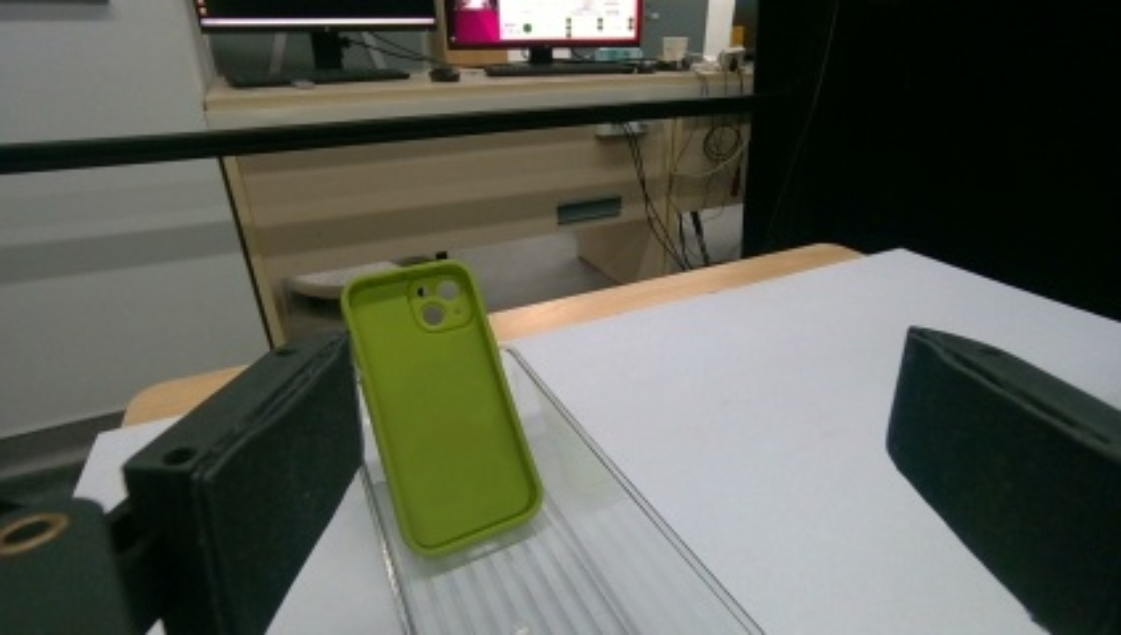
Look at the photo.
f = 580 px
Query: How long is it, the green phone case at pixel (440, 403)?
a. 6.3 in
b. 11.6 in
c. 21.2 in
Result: a
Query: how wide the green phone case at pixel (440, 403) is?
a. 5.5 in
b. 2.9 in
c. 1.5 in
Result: b
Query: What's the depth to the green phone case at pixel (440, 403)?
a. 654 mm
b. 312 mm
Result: b
